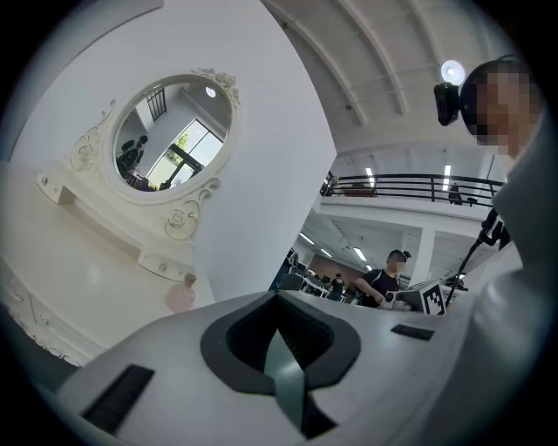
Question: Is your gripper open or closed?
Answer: It's hard to tell

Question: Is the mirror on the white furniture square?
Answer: No, it's rounded

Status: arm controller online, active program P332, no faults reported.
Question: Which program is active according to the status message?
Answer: Program P332

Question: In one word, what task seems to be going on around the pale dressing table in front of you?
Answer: Cleaning

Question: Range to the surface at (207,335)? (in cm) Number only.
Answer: 4.2

